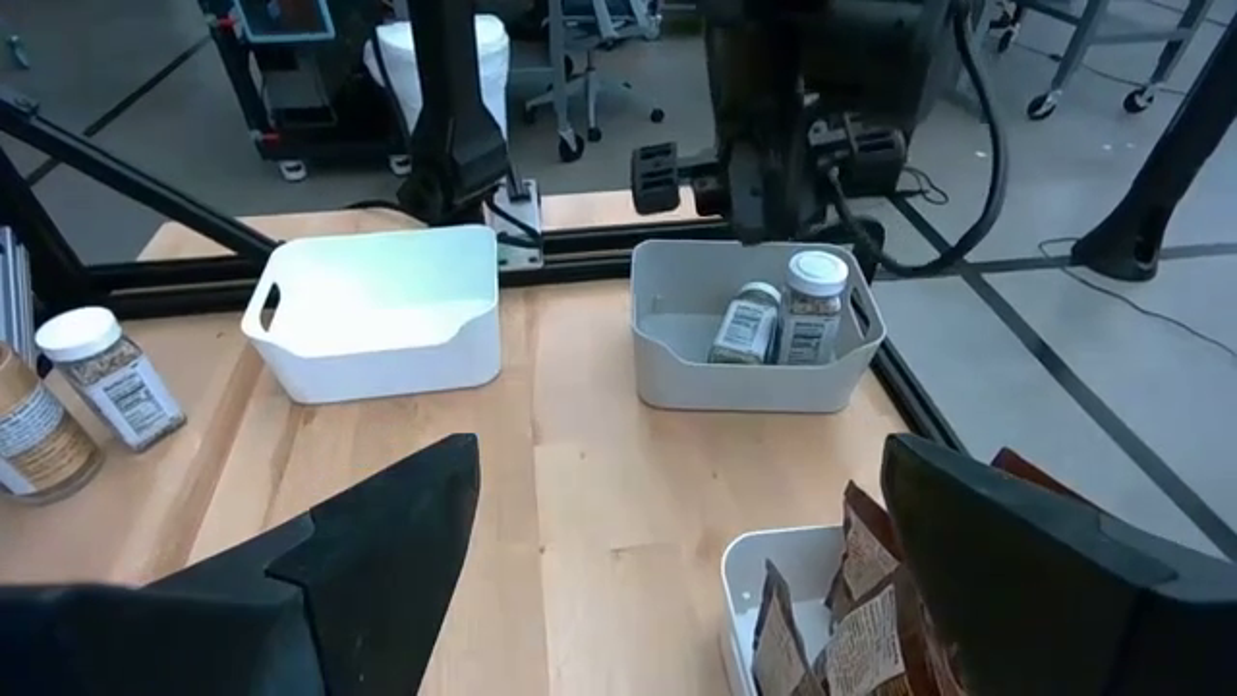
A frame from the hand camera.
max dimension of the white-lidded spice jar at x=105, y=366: 109 millimeters
